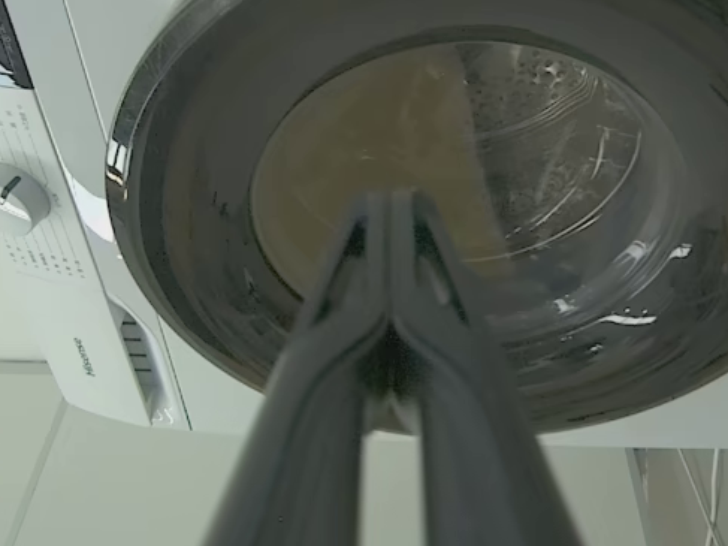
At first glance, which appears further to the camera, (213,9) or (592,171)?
(592,171)

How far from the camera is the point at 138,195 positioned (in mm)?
469

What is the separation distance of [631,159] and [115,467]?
1.136m

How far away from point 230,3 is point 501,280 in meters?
0.342

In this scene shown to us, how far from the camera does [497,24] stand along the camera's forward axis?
38.2 centimetres

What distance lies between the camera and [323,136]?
1.592ft

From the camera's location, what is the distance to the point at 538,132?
513 millimetres

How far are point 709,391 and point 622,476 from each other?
889 millimetres

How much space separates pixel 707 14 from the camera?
0.359 m

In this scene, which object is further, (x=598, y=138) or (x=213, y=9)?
(x=598, y=138)

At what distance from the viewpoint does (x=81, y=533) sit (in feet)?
4.226

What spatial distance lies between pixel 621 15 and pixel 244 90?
21.3 centimetres

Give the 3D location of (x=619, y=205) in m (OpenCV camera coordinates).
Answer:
(0.197, -0.053, 0.559)

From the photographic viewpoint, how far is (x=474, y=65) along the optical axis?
46.2 centimetres

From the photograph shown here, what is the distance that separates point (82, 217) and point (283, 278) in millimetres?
157

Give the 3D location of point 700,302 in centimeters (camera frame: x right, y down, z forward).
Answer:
(24.6, 2.1, 53.8)

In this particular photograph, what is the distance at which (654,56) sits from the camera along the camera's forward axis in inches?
15.31

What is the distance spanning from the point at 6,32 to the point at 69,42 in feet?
0.135

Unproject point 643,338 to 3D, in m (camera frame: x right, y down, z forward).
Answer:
(0.219, 0.050, 0.581)

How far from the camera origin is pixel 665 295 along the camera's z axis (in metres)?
0.551
